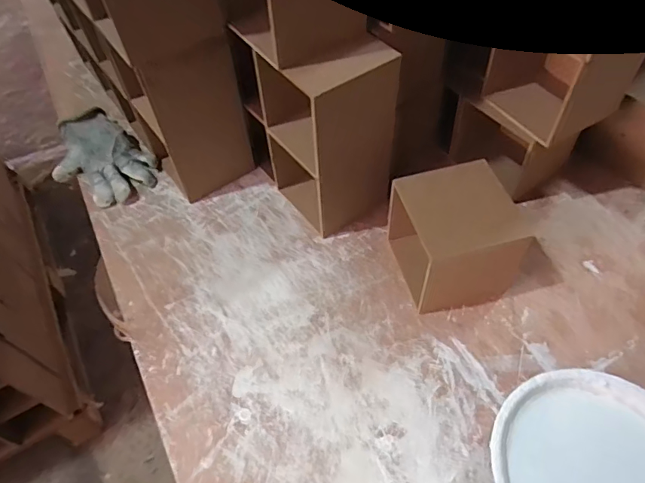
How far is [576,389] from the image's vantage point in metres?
0.439

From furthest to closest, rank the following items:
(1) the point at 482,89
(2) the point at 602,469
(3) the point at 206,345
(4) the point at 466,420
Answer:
1. (1) the point at 482,89
2. (3) the point at 206,345
3. (4) the point at 466,420
4. (2) the point at 602,469

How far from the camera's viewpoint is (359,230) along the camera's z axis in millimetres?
622

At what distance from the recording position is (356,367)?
506 millimetres

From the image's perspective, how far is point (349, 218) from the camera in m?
0.611

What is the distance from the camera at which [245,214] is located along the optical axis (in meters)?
0.643

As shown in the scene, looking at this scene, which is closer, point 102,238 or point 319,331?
point 319,331

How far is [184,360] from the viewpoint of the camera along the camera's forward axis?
52.1cm

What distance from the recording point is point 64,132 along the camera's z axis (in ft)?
2.324

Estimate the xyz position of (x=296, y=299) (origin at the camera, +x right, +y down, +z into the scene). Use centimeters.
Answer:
(-3.1, 6.8, 56.1)

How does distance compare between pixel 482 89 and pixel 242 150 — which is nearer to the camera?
pixel 482 89

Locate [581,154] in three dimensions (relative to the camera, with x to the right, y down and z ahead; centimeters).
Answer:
(34.2, -11.5, 62.5)

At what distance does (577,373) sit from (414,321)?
0.551 feet

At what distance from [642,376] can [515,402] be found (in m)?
0.163

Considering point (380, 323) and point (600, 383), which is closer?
point (600, 383)

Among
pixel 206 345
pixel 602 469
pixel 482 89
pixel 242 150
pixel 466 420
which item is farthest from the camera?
pixel 242 150

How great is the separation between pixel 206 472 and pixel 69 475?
90.5 centimetres

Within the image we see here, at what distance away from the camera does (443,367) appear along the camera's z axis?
50.3cm

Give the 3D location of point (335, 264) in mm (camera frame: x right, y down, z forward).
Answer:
(16, 29, 588)

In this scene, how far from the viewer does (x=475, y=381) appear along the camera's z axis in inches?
19.35

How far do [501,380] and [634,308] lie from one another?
18.4 cm

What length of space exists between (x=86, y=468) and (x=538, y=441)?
3.545ft

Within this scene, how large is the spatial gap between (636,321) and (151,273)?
0.567 m
